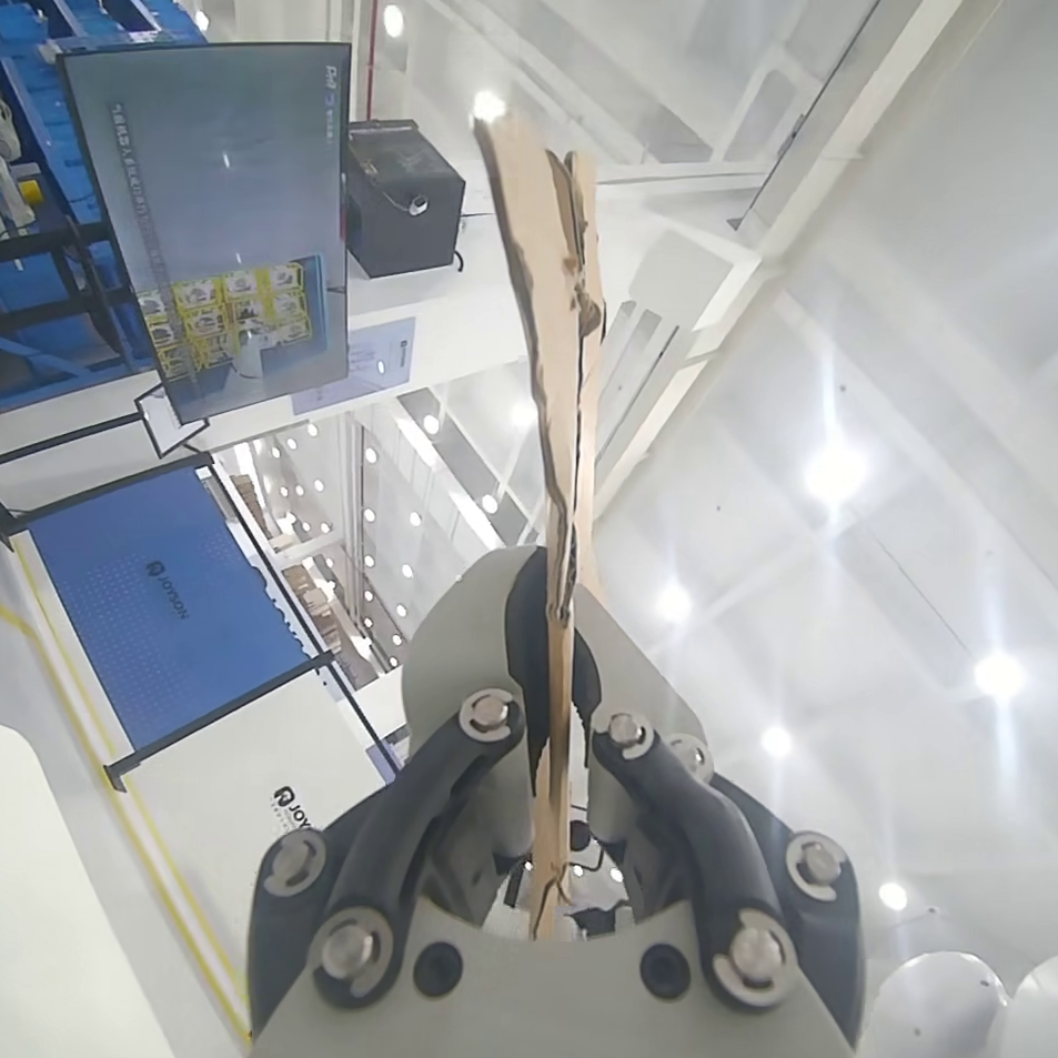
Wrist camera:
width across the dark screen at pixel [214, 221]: 0.8 m
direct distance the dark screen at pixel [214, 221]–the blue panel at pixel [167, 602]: 2.0 m
